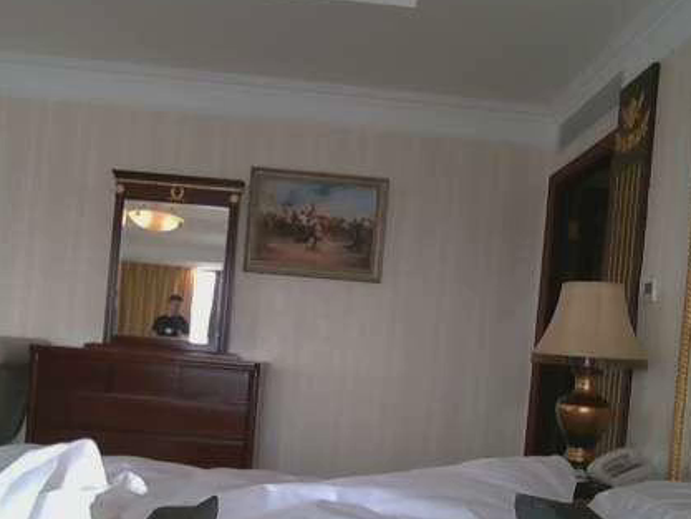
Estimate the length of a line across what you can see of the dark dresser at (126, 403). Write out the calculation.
True size ~ 112.1 cm
Edge pixels: (29, 395), (256, 414)
Size in the image = sqrt((256 - 29)**2 + (414 - 395)**2) = 228 px
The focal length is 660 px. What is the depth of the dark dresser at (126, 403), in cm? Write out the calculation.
Distance = focal length * true size / size in the image = 660 * 112.1 / 228 = 324.5 cm
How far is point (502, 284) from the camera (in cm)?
378.1
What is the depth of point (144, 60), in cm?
356.6
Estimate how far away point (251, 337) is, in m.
3.73
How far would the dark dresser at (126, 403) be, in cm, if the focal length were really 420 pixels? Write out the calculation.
Distance = focal length * true size / size in the image = 420 * 112.1 / 228 = 206.5 cm
